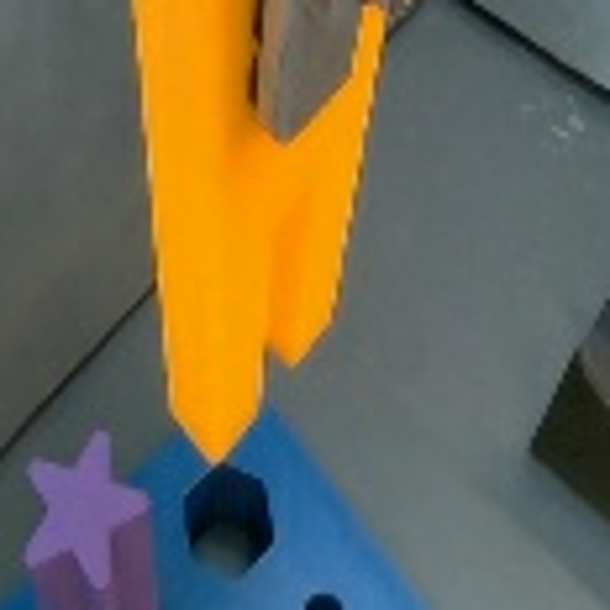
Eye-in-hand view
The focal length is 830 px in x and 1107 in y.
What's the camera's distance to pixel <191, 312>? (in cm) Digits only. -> 18.2
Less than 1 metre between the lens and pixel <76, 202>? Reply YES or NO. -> YES
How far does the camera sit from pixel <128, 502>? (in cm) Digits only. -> 28.1
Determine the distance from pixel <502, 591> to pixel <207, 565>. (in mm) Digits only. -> 149
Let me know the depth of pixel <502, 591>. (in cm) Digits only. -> 44.5
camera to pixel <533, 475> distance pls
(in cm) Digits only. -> 47.6
